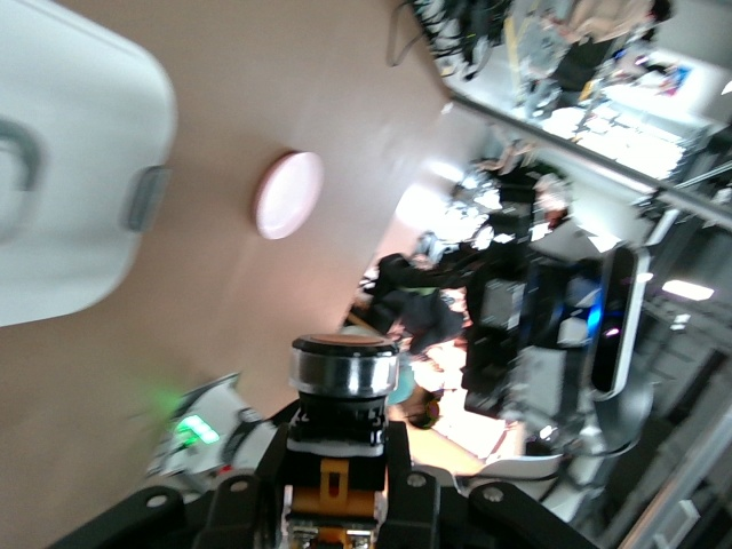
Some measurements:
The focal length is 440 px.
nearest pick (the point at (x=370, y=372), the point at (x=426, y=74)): point at (x=370, y=372)
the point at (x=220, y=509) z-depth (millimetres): 105
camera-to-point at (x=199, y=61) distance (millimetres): 559
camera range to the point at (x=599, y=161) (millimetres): 1295
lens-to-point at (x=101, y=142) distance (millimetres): 338
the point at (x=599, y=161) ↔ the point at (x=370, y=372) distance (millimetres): 1395
